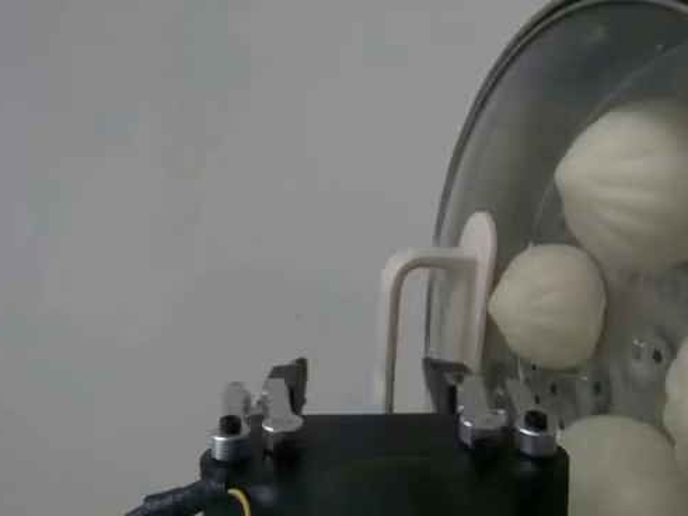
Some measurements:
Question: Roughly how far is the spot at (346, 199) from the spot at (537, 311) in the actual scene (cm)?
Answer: The distance is about 29.6 cm.

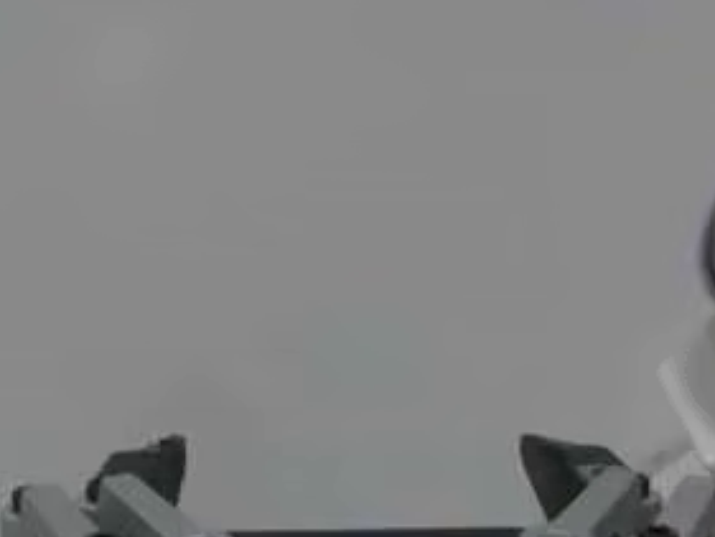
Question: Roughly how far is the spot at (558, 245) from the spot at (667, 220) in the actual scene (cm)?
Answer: The distance is about 7.7 cm.

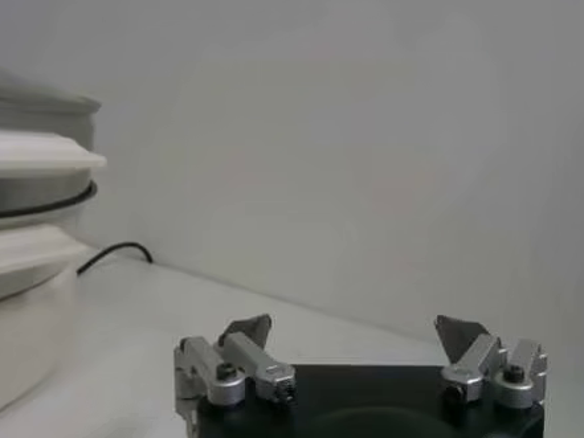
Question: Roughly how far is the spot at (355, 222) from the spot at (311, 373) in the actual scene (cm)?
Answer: The distance is about 40.2 cm.

